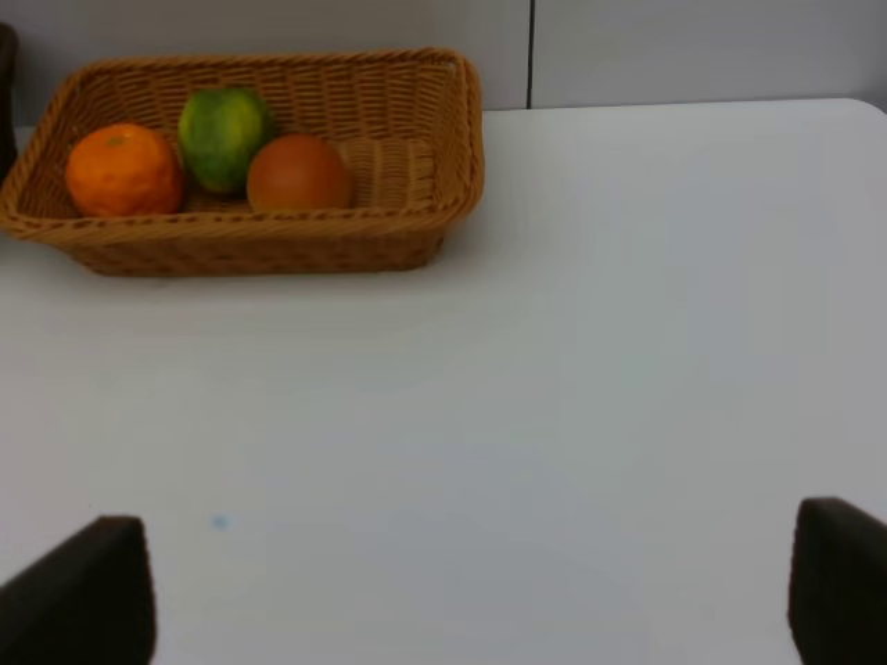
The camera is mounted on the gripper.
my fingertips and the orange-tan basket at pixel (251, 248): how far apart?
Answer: 0.412 meters
